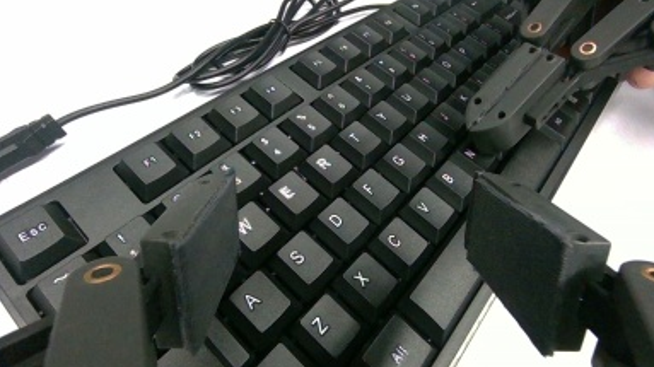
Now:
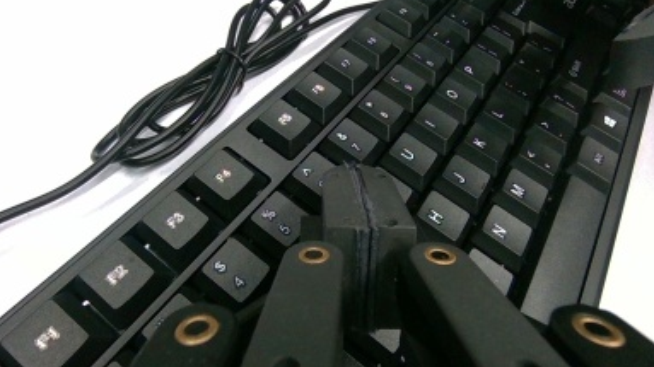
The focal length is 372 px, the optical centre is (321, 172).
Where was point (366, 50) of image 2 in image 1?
[383, 28]
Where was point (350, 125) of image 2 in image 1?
[365, 73]
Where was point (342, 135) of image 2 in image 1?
[358, 78]
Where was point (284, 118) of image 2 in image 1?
[317, 62]
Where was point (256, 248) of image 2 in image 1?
[290, 138]
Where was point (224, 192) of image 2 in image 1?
[271, 99]
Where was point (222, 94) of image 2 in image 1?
[269, 51]
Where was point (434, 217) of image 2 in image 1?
[422, 137]
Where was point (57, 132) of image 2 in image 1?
[146, 62]
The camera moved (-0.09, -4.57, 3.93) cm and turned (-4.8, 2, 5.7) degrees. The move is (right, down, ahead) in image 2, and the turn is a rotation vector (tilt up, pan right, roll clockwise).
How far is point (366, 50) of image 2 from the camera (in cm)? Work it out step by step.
Same point in image 1: (383, 28)
Lens distortion: small
Corrected for the turn = (383, 28) rotated by (4.8, -2, -5.7) degrees = (355, -13)
Shift in y = -13 - 50 = -63 px
Pixels from centre = -13 - 172 = -185 px
Depth = (focal length × move down - pixels from centre × move ahead) / shift = (372 × (-4.57) - (-185) × 3.93) / (-63) = (-1700.04 - (-727.05)) / (-63) = -972.99 / (-63) = 15.4 cm
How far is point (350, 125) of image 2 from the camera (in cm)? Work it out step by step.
Same point in image 1: (365, 73)
Lens distortion: small
Corrected for the turn = (365, 73) rotated by (4.8, -2, -5.7) degrees = (341, 36)
Shift in y = 36 - 125 = -89 px
Pixels from centre = 36 - 172 = -136 px
Depth = (focal length × move down - pixels from centre × move ahead) / shift = (372 × (-4.57) - (-136) × 3.93) / (-89) = (-1700.04 - (-534.48)) / (-89) = -1165.56 / (-89) = 13.1 cm
